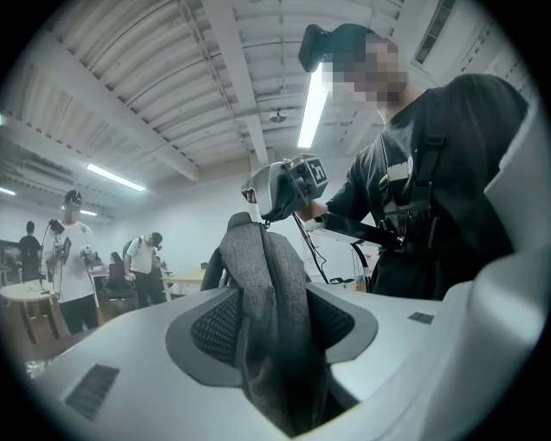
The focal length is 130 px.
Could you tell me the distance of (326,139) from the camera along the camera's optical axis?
2334 millimetres

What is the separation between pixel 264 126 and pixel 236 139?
0.562 meters

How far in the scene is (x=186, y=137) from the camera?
169.4 cm

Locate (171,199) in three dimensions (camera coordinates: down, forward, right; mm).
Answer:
(-491, 2612, -2492)

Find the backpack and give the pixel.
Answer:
(257, 267)

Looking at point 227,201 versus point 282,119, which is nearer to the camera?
point 282,119

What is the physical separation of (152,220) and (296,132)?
3825 millimetres

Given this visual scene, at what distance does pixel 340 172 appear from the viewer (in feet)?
8.157

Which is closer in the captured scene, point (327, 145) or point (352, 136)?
point (352, 136)

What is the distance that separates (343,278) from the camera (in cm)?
217.1

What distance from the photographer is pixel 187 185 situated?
2.641 meters

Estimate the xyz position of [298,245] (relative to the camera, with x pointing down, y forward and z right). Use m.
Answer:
(0.450, 2.294, 0.410)

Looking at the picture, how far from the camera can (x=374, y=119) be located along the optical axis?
1.528 m

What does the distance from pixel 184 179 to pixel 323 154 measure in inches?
127.67

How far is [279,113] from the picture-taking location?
117.8 cm

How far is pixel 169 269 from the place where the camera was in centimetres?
237.3

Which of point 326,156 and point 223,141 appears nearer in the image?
point 223,141

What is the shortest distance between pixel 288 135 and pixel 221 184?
66.43 inches
